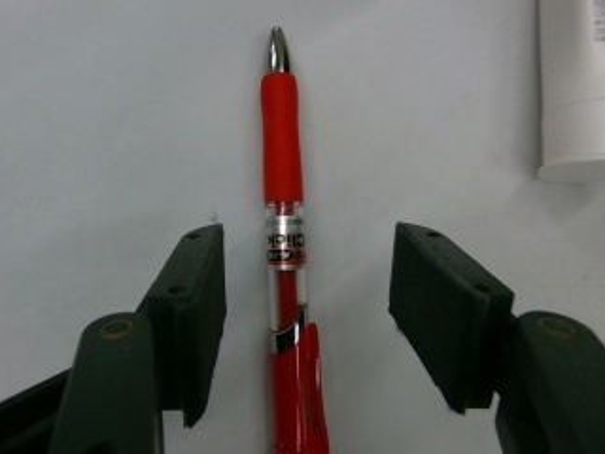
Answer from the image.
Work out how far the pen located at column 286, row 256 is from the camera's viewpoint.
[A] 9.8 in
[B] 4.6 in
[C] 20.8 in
[B]
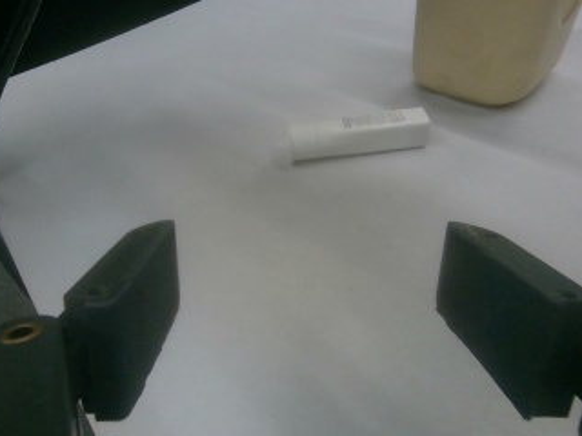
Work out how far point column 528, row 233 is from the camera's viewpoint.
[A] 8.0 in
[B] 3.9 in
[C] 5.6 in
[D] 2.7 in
[A]
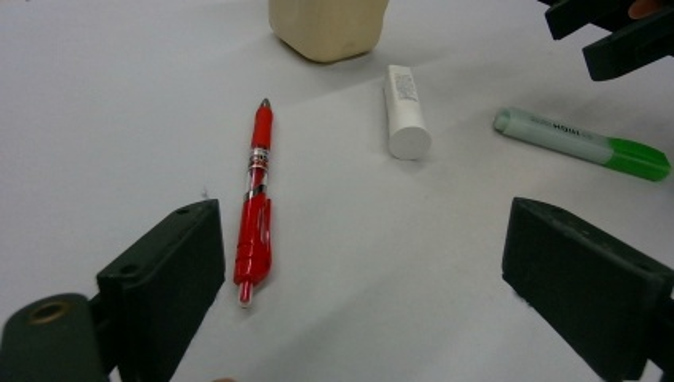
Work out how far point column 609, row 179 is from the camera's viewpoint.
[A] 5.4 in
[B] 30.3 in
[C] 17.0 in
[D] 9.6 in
[D]
